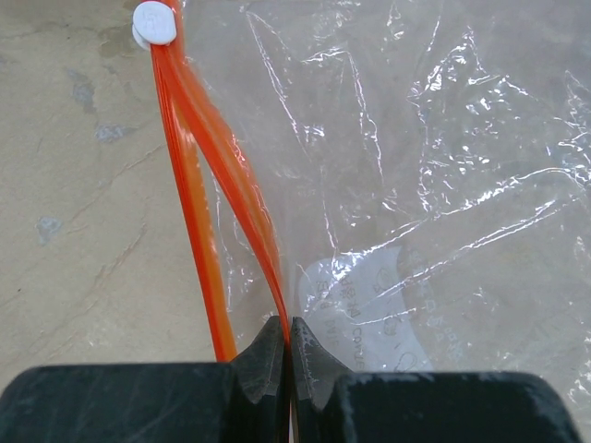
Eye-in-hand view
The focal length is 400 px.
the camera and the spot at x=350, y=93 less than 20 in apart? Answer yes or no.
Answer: yes
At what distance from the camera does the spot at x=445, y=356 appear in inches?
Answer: Close to 7.9 in.
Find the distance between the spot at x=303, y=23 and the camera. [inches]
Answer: Close to 10.1 in.
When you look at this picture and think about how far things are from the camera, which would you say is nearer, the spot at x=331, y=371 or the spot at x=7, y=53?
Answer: Pretty sure it's the spot at x=331, y=371.
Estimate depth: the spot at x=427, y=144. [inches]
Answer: 9.1 in or so.
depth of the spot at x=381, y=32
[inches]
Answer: It's 9.9 in away.
